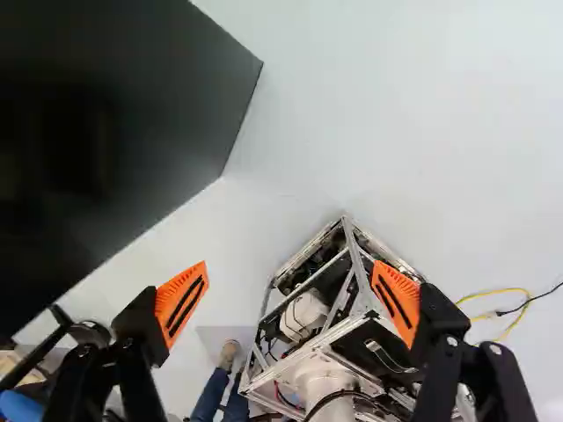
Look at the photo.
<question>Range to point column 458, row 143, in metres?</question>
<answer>0.77 metres</answer>
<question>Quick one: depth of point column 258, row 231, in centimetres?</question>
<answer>104 centimetres</answer>
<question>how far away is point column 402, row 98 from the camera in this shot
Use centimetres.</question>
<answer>72 centimetres</answer>
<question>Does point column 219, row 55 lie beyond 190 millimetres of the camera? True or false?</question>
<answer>true</answer>
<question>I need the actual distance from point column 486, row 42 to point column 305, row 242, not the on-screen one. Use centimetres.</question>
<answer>95 centimetres</answer>
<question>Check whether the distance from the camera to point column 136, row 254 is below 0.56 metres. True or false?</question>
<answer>false</answer>
